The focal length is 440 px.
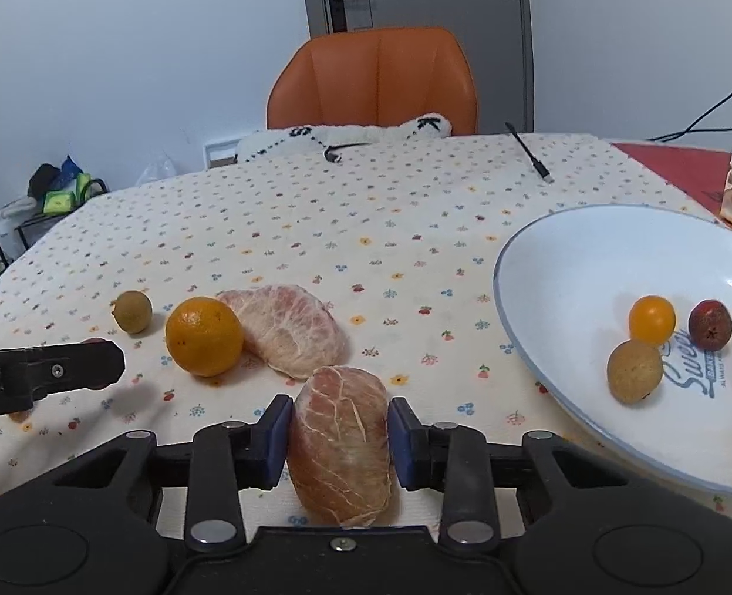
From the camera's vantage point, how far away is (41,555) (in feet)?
0.131

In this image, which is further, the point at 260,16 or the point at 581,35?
the point at 260,16

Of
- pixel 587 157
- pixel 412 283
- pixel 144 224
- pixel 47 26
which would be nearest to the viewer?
pixel 412 283

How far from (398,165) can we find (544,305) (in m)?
0.295

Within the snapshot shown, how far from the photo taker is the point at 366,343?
0.222 m

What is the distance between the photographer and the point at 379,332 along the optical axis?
230 millimetres

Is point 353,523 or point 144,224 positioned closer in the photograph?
point 353,523

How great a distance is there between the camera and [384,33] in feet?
2.956

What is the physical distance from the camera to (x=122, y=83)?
1460 millimetres

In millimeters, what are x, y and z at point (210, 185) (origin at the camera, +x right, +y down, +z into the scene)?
(-182, -133, 483)

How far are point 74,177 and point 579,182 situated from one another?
1.955 m

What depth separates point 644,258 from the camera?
0.229 metres

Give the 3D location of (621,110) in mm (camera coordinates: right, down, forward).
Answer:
(768, -553, 1061)

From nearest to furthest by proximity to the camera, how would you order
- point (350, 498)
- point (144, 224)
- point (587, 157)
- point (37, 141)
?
point (350, 498) < point (144, 224) < point (587, 157) < point (37, 141)

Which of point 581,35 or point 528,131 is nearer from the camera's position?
point 581,35

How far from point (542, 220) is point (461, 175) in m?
0.199

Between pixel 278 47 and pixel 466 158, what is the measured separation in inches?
54.47

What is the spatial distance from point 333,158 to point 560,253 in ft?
1.098

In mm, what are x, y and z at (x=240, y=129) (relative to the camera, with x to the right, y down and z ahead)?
(-507, -688, 1649)

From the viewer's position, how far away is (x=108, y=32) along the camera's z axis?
4.338 ft

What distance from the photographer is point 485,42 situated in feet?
4.977

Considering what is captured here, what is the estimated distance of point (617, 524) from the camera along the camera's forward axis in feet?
0.173

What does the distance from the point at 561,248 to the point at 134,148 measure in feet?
6.166
